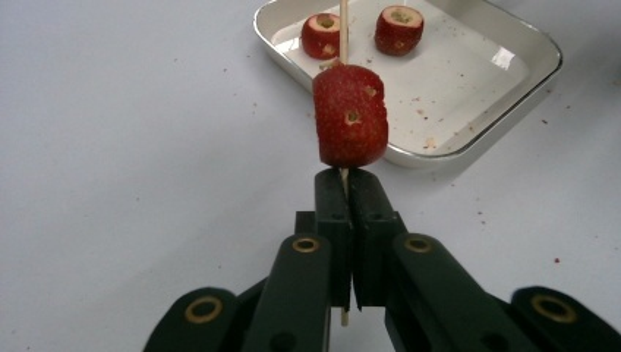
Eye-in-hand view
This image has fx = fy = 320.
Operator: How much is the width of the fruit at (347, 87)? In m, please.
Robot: 0.019 metres
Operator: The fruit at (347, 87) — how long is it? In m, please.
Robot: 0.029 metres
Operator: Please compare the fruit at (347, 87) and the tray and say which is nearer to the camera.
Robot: the fruit
